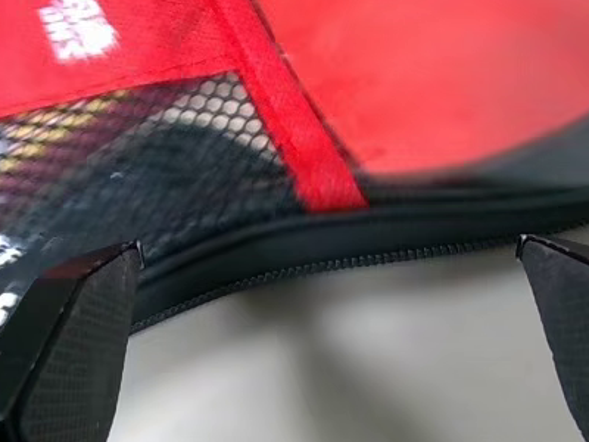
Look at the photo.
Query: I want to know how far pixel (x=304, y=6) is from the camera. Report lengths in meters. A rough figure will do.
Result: 0.15m or so.
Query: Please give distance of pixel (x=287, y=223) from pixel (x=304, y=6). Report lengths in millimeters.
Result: It's about 60mm.
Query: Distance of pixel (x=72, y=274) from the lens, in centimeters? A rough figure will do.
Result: Roughly 8cm from the viewpoint.
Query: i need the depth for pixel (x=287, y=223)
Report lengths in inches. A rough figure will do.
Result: I'd estimate 5in.
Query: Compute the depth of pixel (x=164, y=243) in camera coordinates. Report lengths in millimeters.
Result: Pixel (x=164, y=243) sits about 131mm away.
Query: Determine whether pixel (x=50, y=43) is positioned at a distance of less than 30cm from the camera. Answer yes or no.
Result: yes
